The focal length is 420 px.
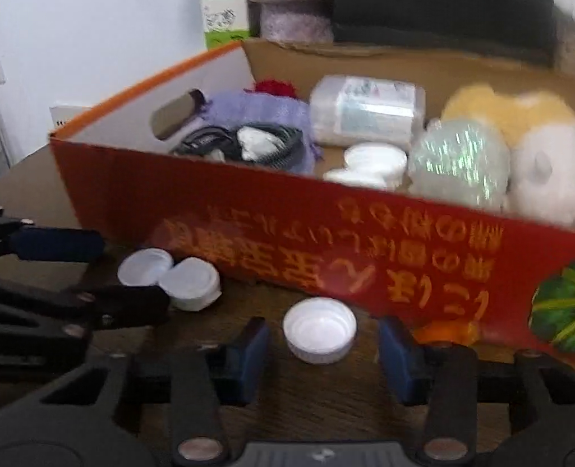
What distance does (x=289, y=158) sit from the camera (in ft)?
0.907

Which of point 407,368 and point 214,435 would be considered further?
point 407,368

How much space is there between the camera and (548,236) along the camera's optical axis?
11.9 centimetres

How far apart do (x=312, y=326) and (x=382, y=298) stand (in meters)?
0.032

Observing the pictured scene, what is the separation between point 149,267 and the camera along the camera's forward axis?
0.687 feet

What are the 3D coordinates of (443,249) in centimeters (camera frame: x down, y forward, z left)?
(0.6, 14.2, -5.5)

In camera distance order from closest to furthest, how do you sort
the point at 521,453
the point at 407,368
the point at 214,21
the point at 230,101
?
the point at 521,453
the point at 407,368
the point at 230,101
the point at 214,21

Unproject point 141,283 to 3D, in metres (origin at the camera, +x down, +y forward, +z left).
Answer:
(0.025, 0.201, 0.074)

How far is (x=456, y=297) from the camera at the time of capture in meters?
0.153

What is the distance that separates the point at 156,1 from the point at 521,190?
781 millimetres

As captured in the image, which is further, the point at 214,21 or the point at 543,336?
the point at 214,21

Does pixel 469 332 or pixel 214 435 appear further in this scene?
pixel 469 332

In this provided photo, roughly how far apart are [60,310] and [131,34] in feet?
2.793

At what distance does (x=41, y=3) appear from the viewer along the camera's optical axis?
34.95 inches

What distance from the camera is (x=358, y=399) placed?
15.2cm

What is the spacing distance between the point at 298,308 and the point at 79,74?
1.072 meters

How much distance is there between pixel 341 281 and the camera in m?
0.176

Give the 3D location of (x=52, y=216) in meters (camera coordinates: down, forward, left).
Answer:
(-0.013, 0.285, 0.181)

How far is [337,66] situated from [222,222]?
0.740 feet

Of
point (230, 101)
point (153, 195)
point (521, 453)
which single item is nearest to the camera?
point (521, 453)

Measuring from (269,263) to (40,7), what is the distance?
118.5 cm

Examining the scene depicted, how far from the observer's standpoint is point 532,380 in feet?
0.236

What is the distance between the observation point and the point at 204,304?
0.632ft
